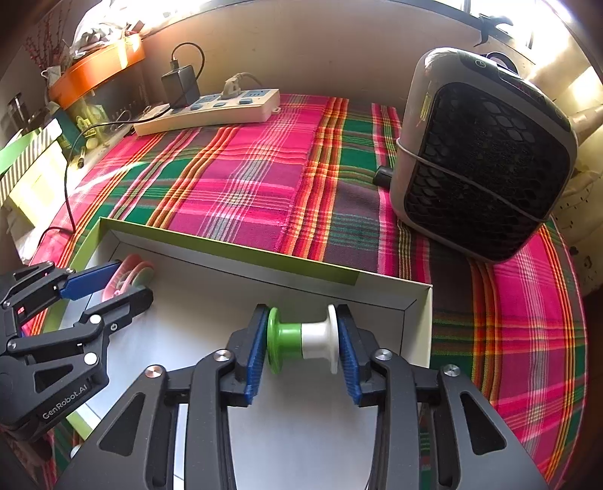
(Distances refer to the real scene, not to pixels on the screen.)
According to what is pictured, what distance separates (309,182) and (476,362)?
0.188 metres

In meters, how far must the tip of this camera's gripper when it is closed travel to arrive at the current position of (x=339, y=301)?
0.023

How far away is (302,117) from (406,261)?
229mm

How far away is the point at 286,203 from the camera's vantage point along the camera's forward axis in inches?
7.02

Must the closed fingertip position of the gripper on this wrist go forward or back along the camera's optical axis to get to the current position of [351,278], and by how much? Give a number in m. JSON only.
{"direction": "back", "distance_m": 0.019}

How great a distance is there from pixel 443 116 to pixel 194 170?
22.0cm

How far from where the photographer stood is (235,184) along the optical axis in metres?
0.194

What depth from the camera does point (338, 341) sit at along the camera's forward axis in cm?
9.2

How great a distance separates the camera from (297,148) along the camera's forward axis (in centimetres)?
22.3

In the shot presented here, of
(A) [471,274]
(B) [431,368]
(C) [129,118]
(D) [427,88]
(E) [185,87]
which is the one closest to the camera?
(D) [427,88]

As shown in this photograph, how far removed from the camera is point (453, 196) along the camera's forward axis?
113 mm

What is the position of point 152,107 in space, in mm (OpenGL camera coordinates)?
(-359, 352, -395)

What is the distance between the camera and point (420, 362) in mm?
85

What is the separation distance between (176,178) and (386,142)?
232 millimetres

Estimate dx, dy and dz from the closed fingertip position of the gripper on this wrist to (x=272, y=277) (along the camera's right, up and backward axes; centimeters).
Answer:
(-1.7, 2.2, -0.2)

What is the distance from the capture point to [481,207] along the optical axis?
0.345 feet

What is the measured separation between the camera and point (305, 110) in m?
0.280

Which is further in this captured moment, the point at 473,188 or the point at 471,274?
the point at 471,274

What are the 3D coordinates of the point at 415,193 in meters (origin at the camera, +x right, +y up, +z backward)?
(0.071, 0.037, -0.127)

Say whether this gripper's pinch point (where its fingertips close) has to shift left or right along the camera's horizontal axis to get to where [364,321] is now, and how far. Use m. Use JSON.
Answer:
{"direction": "right", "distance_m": 0.035}

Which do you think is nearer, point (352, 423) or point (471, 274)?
point (352, 423)

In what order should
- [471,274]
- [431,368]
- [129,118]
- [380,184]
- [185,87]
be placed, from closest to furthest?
[431,368], [471,274], [380,184], [185,87], [129,118]

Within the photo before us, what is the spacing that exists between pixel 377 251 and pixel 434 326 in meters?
0.064

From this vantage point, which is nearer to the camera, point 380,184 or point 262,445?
point 262,445

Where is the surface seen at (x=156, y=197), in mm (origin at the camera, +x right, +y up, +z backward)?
(-141, 55, -194)

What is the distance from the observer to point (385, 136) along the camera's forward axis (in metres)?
0.239

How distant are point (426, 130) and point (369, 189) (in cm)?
8.9
